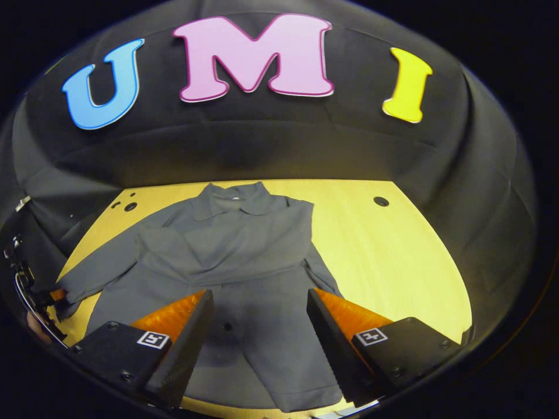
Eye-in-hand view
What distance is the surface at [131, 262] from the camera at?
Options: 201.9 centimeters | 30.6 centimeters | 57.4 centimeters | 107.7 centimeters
30.6 centimeters
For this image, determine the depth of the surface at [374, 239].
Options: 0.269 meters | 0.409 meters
0.409 meters
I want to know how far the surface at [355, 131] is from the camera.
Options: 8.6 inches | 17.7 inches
17.7 inches
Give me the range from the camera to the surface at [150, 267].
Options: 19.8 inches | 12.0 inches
12.0 inches
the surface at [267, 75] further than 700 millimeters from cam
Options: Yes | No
No
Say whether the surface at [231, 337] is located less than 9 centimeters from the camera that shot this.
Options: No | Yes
No
